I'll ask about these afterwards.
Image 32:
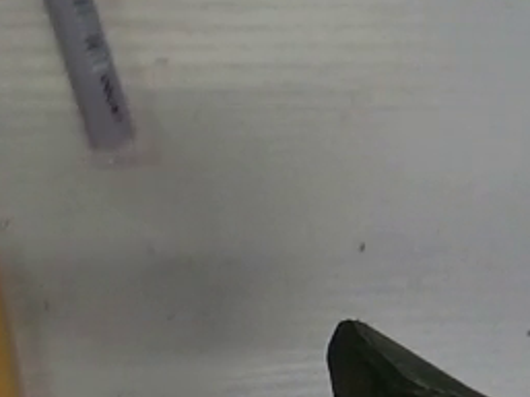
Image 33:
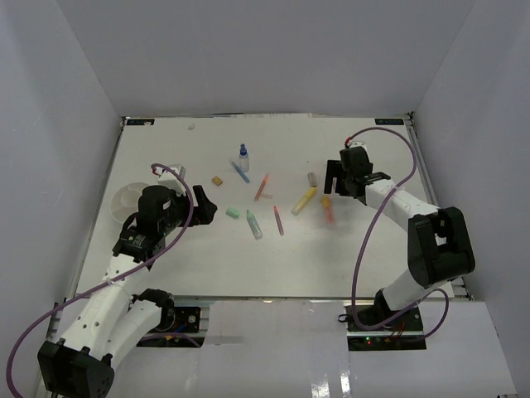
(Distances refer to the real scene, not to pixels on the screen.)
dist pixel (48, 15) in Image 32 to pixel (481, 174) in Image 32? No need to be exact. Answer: roughly 11 cm
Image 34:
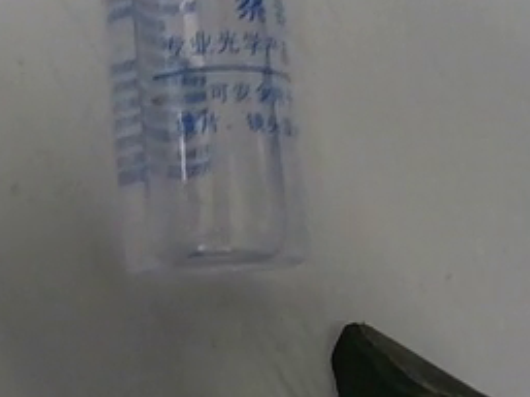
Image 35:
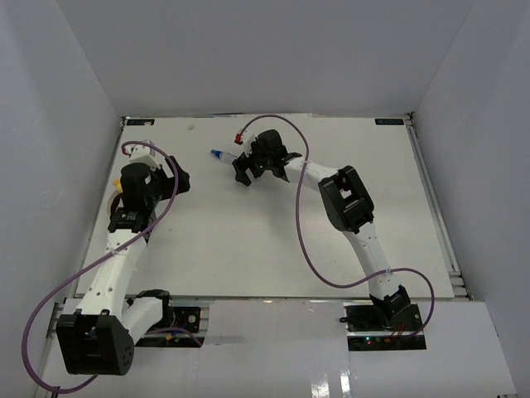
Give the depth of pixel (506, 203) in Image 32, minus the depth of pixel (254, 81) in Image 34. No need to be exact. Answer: 9 cm
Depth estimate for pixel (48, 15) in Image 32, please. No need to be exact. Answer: roughly 19 cm
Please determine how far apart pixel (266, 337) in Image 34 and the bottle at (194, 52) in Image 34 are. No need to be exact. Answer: roughly 5 cm
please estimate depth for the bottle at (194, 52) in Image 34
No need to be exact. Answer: roughly 13 cm
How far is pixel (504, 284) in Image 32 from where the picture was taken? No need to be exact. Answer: roughly 22 cm
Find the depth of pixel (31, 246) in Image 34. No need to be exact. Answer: roughly 15 cm
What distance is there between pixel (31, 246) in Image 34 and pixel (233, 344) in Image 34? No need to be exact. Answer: roughly 4 cm
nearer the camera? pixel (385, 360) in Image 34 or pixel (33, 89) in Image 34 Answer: pixel (385, 360) in Image 34
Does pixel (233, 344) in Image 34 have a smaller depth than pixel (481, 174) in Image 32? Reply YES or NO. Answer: YES
